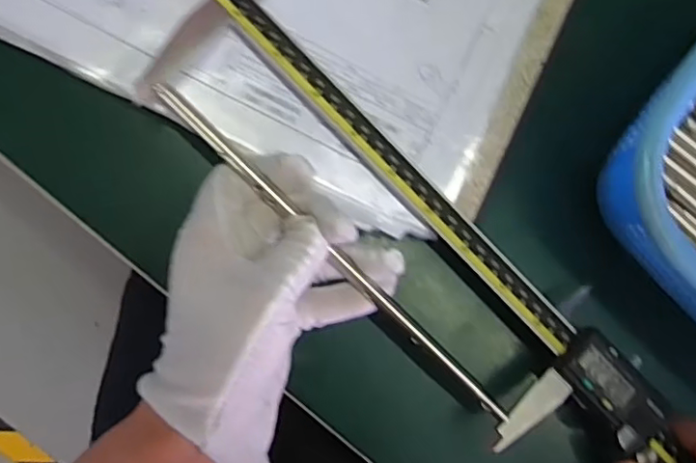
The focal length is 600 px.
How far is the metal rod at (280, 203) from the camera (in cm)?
27.6
